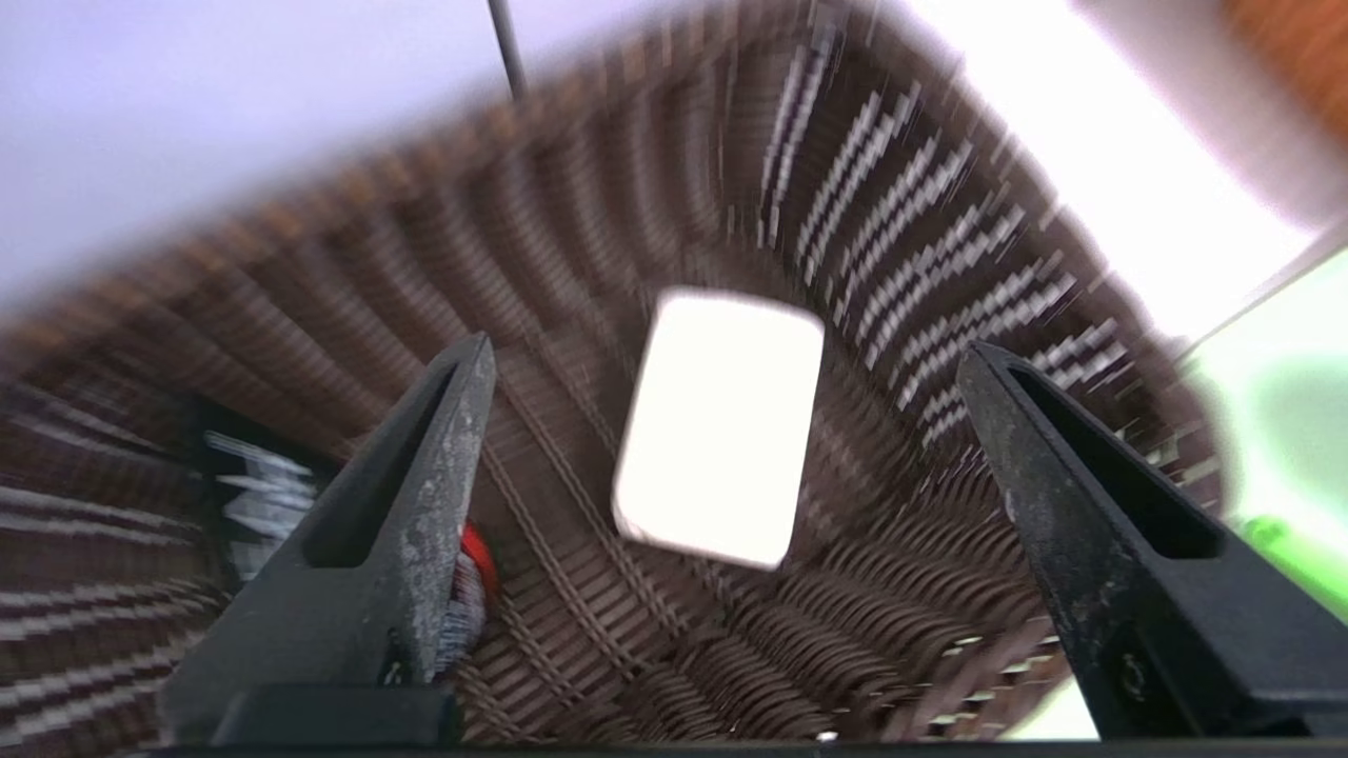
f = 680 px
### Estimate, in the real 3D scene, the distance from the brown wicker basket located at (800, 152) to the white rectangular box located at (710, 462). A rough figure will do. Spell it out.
One hundred twelve millimetres

